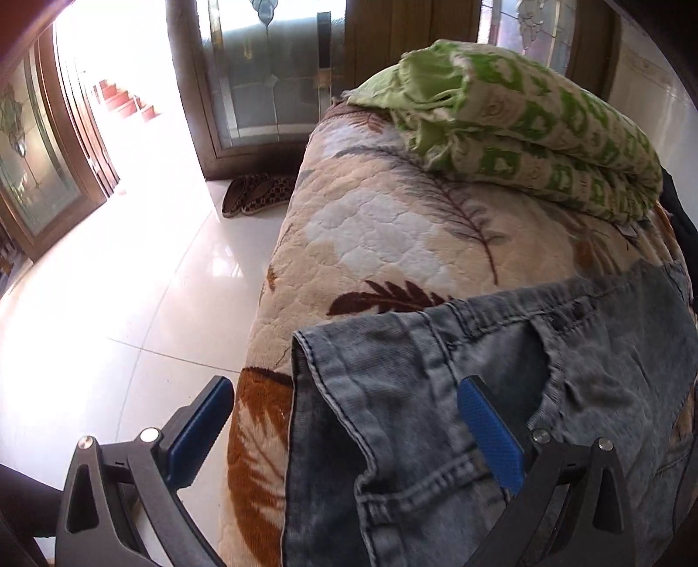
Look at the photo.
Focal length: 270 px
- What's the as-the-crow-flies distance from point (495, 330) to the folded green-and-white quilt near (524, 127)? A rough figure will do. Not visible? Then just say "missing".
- A straight line from point (495, 330) to the folded green-and-white quilt near (524, 127) would be 0.17 m long.
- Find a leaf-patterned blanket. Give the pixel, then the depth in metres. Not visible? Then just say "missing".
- (371, 227), 0.19 m
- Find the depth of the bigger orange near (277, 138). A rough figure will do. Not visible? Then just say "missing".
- missing
